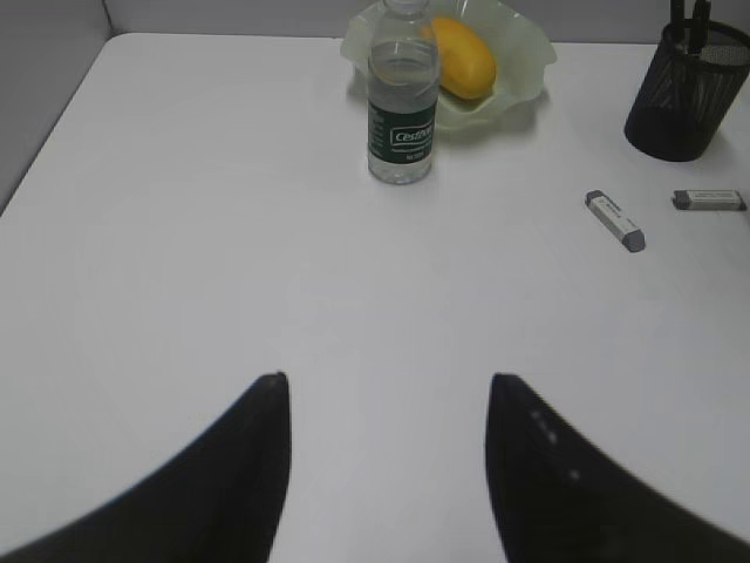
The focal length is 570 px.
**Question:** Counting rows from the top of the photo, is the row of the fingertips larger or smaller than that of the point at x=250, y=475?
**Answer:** smaller

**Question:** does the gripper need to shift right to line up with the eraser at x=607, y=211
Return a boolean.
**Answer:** true

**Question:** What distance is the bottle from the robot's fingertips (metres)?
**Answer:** 0.370 m

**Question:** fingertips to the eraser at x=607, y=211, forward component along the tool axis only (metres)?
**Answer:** 0.371 m

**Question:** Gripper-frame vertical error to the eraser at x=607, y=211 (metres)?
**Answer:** 0.064 m down

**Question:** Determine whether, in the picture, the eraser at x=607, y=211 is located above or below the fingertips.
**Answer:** above

